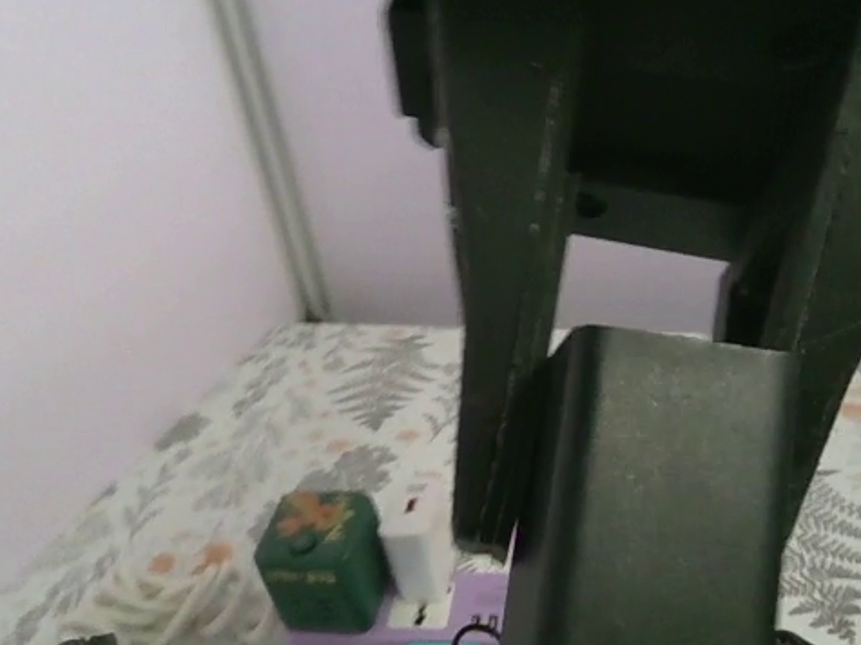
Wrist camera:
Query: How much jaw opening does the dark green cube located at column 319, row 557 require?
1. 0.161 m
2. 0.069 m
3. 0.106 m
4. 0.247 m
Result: 2
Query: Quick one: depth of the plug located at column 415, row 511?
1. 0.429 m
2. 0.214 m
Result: 1
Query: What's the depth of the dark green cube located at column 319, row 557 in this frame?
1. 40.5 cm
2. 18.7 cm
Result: 1
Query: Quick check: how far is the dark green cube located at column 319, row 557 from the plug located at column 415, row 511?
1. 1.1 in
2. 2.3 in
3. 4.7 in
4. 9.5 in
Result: 2
